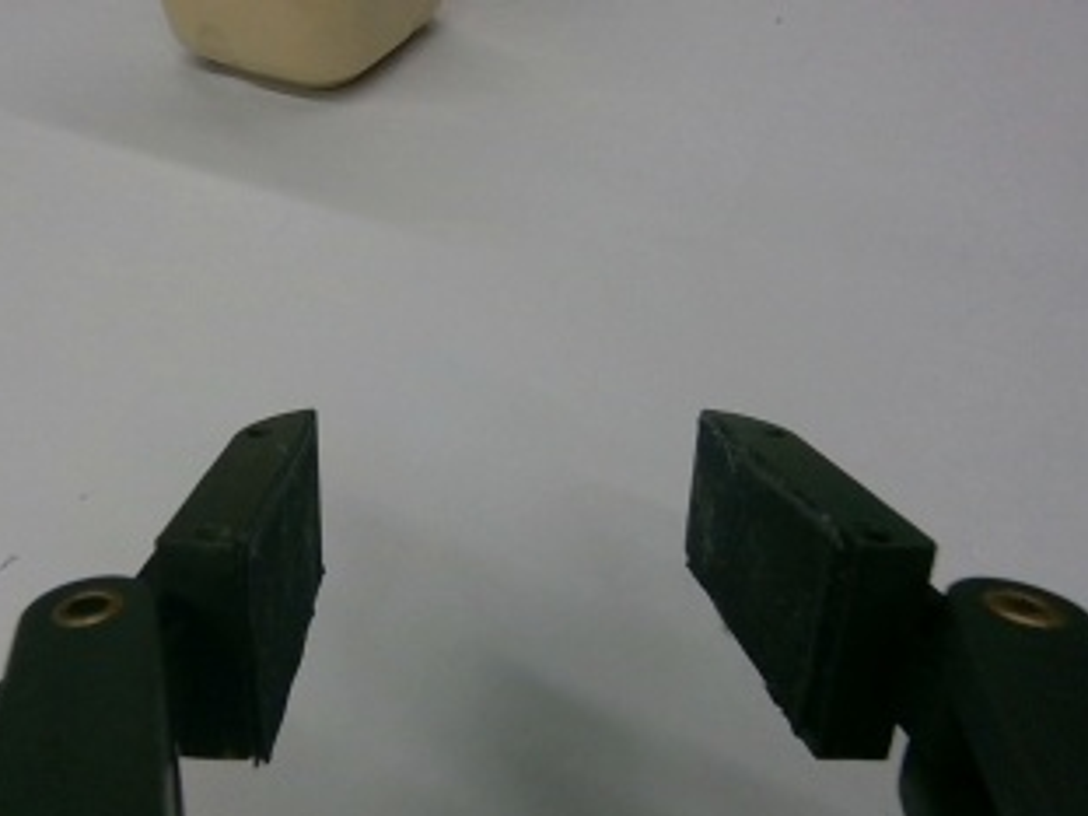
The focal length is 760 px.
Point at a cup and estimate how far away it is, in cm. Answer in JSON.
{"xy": [299, 36], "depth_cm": 23.6}
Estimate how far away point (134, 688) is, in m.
0.057
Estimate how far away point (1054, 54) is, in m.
0.251
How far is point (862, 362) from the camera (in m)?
0.167
